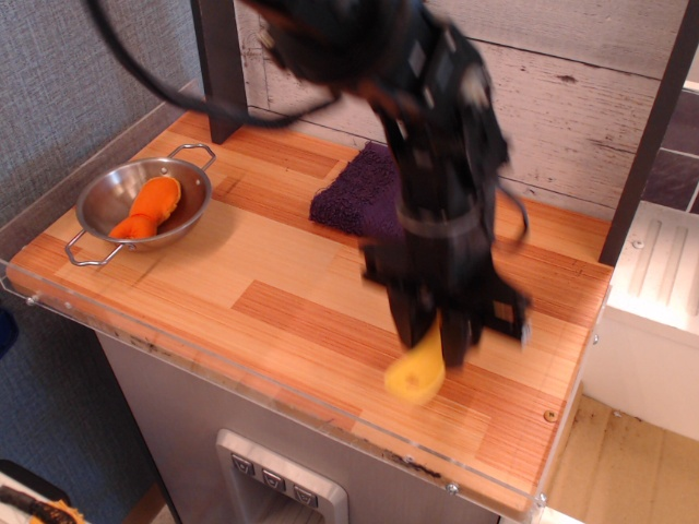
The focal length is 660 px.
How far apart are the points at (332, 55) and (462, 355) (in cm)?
20.5
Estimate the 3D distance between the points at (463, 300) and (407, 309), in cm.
3.4
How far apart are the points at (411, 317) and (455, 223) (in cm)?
8.3
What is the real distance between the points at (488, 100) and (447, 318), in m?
0.122
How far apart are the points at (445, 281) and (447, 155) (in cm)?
7.2
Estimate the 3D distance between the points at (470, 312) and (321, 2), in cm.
20.4
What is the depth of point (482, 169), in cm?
29.9
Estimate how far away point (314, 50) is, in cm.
21.0
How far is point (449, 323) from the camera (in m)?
0.352
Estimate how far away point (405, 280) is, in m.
0.369
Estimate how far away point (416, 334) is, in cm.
39.1
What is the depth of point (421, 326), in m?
0.392
